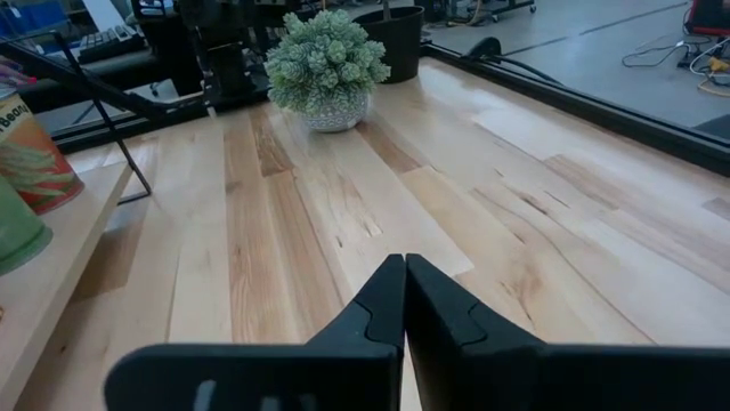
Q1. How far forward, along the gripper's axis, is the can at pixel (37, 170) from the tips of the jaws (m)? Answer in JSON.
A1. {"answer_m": 0.223}

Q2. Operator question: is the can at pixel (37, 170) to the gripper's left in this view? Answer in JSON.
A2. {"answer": true}

